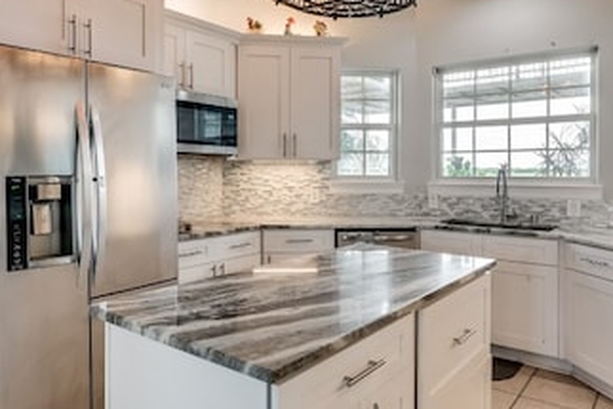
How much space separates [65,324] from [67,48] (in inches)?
52.9

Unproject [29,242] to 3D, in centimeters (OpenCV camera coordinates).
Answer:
(-118, 16, 205)

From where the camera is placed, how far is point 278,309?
59.8 inches

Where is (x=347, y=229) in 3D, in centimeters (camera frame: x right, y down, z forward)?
(28, 17, 373)

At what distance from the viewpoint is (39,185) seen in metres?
2.05

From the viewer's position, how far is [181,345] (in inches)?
48.2

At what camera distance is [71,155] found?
214 centimetres

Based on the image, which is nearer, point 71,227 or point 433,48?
point 71,227

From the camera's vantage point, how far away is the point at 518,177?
4.06 m

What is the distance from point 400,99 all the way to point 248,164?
56.9 inches

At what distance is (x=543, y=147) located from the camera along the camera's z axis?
400 centimetres

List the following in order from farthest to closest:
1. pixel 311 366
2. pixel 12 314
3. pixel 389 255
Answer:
pixel 389 255, pixel 12 314, pixel 311 366

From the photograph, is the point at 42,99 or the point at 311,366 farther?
the point at 42,99

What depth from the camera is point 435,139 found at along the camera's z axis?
14.3 feet

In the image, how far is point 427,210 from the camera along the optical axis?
4.35 m

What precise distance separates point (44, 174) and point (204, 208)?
2.13 metres

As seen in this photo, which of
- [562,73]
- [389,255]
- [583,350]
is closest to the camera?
[389,255]

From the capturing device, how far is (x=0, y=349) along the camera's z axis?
6.50ft

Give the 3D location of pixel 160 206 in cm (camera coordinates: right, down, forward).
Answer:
(-78, 0, 258)

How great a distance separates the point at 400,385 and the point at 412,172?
2.94 m

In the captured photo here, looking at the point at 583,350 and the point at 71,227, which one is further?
the point at 583,350

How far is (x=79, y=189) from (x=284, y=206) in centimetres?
240

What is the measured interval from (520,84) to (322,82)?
1.57 meters
